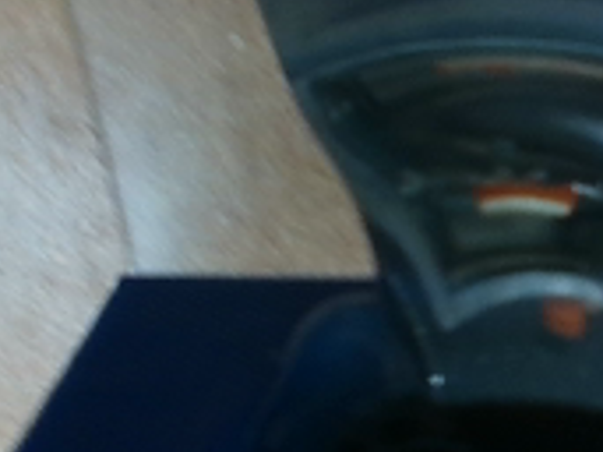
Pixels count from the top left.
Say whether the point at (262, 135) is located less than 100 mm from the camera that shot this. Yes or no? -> no
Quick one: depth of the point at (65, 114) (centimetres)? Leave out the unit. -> 24.6
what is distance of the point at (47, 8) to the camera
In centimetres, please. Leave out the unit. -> 24.4
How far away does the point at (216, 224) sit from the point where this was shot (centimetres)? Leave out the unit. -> 24.7
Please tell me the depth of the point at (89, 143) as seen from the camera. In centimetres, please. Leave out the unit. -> 24.7
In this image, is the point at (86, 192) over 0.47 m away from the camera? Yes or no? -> no
